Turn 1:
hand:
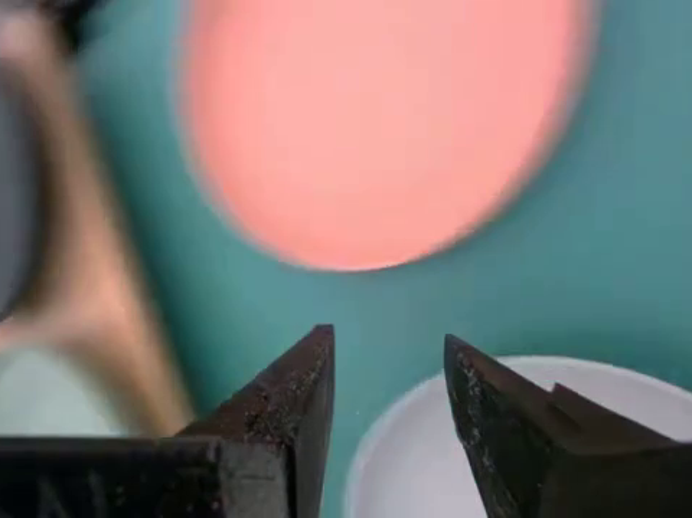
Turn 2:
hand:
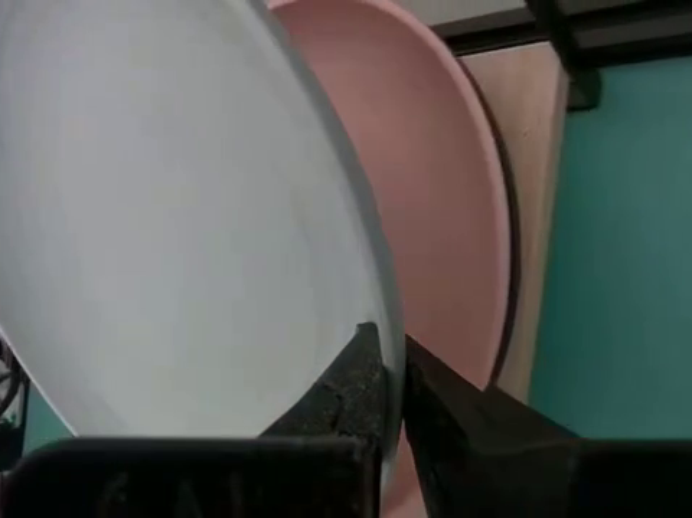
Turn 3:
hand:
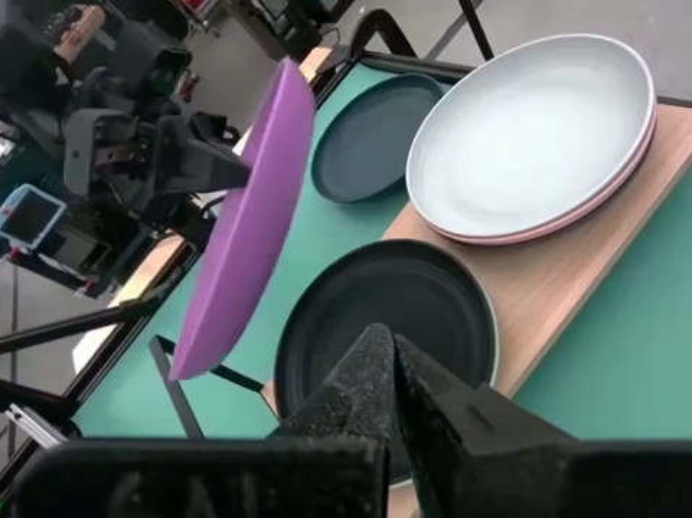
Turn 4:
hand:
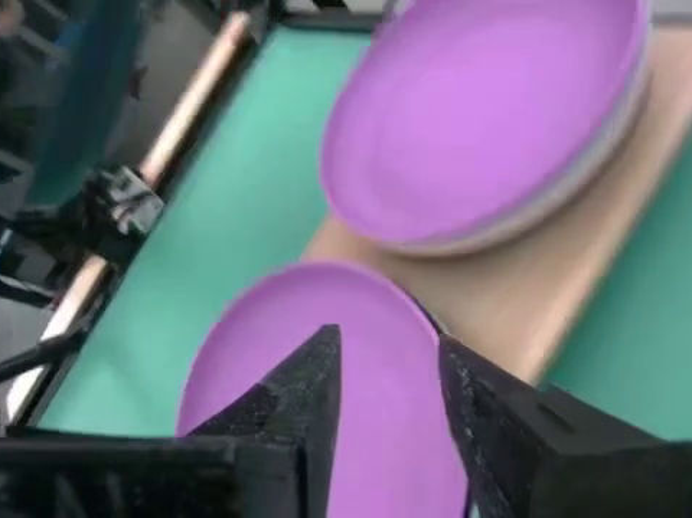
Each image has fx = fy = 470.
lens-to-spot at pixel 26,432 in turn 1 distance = 32 cm
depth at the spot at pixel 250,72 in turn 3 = 297 cm
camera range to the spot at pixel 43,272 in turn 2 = 18 cm
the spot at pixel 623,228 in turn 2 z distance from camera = 17 cm
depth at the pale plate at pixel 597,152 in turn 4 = 20 cm
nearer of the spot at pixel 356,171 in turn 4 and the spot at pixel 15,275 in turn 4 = the spot at pixel 356,171 in turn 4
